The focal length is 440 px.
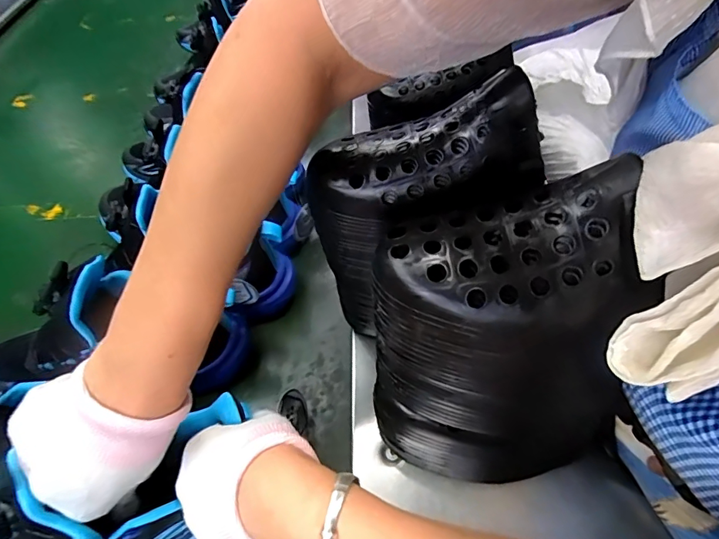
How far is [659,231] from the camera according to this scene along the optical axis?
0.641 ft

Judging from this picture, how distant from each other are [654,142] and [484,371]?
5.69 inches

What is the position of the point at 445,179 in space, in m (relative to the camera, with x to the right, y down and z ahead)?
(0.051, -0.053, 0.262)

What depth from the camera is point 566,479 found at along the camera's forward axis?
0.349 metres

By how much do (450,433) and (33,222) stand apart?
0.609 metres

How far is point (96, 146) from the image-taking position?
2.412 ft

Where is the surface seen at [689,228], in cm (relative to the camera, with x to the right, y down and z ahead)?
(13.7, -1.7, 18.2)

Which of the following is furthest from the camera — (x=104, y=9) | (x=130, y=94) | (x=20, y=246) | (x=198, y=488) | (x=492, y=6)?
(x=104, y=9)

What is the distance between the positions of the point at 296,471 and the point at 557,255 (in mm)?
180

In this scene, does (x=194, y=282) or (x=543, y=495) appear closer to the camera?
(x=194, y=282)

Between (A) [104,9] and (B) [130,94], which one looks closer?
(B) [130,94]

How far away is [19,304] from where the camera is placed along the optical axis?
21.25 inches

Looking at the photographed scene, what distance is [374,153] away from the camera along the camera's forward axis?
0.277m

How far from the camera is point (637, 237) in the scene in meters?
0.207

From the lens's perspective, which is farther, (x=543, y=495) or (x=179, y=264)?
(x=543, y=495)

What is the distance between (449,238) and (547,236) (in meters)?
0.050

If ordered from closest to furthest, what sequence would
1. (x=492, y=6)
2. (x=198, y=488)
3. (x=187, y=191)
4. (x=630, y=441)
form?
(x=492, y=6)
(x=187, y=191)
(x=198, y=488)
(x=630, y=441)

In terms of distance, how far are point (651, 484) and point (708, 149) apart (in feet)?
0.877

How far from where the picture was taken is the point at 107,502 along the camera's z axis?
257 mm

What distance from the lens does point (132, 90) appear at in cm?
80.2

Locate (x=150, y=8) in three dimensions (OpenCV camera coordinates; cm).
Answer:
(-58.3, -73.0, 125.7)

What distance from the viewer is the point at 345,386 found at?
1.396ft

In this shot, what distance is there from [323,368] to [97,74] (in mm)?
980
